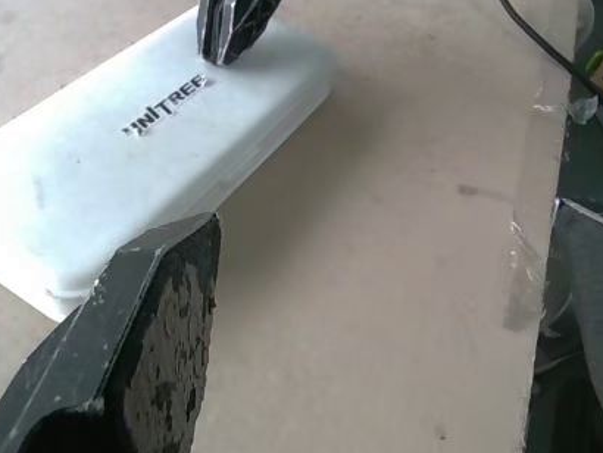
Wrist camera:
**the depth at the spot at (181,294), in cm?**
Looks like 8.0 cm.

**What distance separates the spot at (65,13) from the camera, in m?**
0.321 m or so.

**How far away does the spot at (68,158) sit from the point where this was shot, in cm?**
Depth: 23.5 cm.

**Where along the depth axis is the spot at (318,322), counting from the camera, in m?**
The depth is 0.239 m.

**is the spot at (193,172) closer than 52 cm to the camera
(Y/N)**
Y.

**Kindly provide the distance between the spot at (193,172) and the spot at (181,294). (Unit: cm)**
I'd say 17.0 cm.

